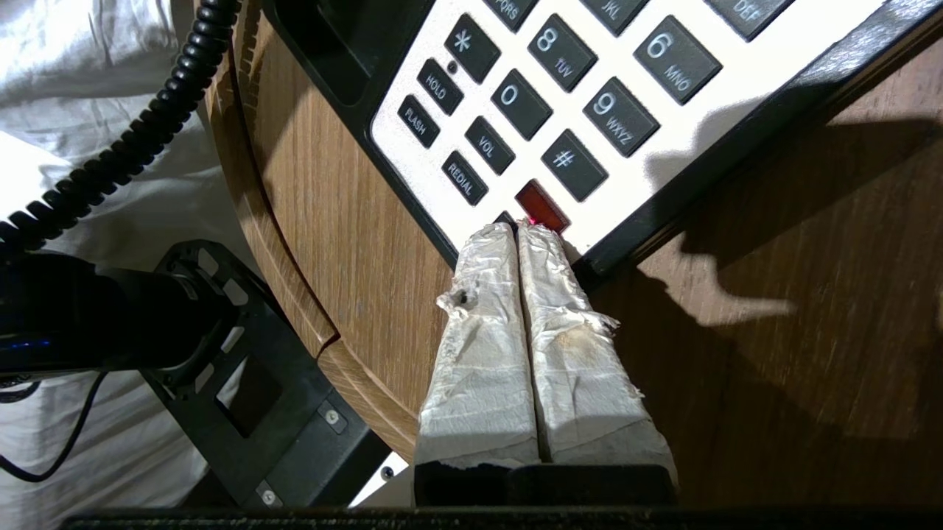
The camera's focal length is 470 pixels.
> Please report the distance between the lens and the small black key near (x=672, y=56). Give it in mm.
Estimated at 94 millimetres.
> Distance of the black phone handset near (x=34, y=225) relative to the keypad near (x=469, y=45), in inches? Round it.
Approximately 8 inches.
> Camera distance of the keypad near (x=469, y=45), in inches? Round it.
5 inches.
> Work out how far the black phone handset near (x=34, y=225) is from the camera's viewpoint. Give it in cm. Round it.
Somewhere near 20 centimetres.
